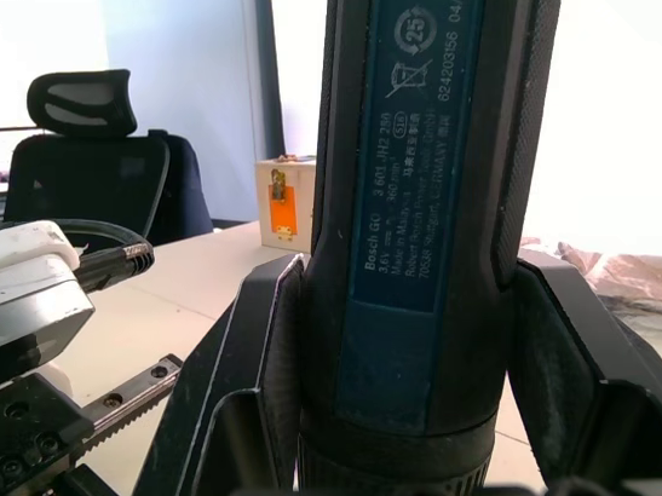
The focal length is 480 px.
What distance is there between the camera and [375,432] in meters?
0.080

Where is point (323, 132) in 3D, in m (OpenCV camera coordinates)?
(-0.001, -0.018, 0.076)

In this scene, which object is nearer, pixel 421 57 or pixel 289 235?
pixel 421 57

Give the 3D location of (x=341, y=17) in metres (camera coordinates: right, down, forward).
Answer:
(0.002, -0.034, 0.069)

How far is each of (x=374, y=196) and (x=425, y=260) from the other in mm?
12

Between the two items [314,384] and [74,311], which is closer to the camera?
[314,384]

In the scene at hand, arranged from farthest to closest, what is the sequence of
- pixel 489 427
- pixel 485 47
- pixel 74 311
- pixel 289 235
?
pixel 289 235 → pixel 74 311 → pixel 489 427 → pixel 485 47

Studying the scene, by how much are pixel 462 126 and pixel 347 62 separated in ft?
0.063

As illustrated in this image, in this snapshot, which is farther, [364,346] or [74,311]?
[74,311]

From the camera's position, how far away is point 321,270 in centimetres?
7.8

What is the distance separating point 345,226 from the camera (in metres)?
0.075

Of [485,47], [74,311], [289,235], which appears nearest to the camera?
[485,47]

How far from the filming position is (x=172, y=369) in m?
0.181

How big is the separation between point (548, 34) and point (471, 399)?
5.8 centimetres

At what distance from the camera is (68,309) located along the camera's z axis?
4.16 inches

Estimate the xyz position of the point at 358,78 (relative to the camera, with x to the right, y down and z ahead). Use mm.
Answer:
(4, -25, 69)

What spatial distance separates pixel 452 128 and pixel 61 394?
5.04 inches

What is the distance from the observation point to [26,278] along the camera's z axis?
99mm

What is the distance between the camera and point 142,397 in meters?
0.167

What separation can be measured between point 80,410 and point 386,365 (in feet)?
0.330

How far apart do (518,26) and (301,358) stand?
6.2cm

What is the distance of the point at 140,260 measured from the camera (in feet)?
0.463

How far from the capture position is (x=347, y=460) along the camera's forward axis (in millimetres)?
82
